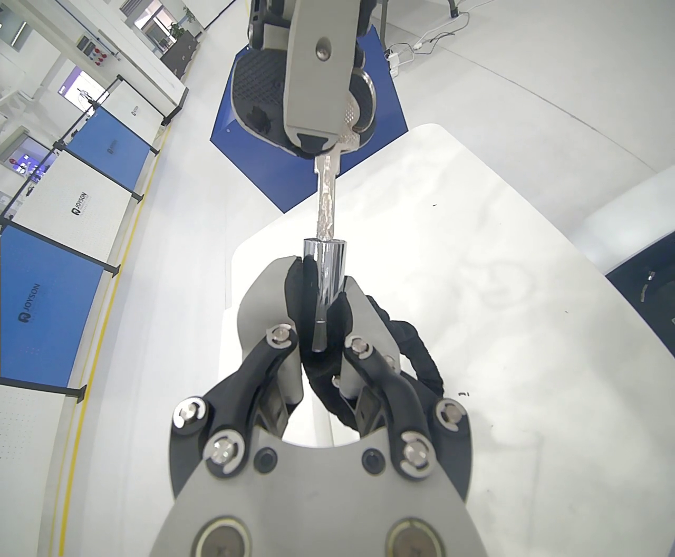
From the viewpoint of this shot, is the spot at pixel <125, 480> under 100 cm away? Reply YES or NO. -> NO.
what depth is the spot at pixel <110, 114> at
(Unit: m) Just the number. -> 3.940
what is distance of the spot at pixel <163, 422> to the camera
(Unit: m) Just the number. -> 1.484
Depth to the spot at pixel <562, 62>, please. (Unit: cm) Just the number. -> 111.5
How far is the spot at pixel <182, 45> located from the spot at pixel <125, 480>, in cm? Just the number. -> 877.0
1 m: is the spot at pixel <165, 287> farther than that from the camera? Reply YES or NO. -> YES.
